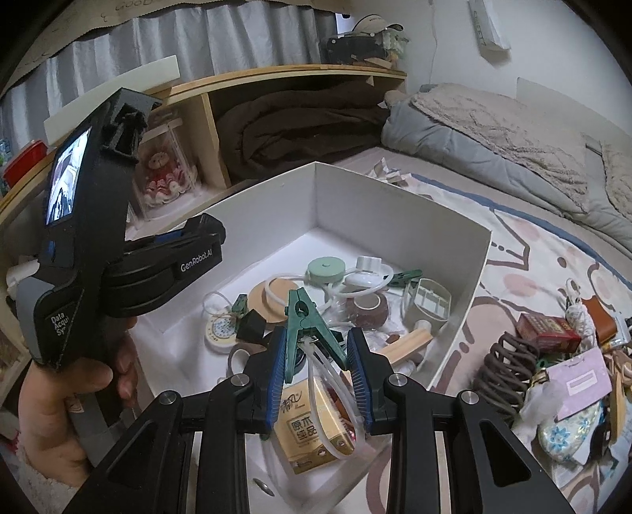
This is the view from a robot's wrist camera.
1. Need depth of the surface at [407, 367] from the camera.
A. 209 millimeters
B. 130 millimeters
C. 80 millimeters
A
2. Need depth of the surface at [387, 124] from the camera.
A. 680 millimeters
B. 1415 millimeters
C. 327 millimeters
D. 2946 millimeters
A
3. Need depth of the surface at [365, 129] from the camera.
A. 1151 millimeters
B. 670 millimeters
B
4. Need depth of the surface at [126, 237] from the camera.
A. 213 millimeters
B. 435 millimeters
B
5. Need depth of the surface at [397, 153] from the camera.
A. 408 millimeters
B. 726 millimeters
B
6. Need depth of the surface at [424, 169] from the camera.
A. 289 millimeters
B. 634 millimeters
B
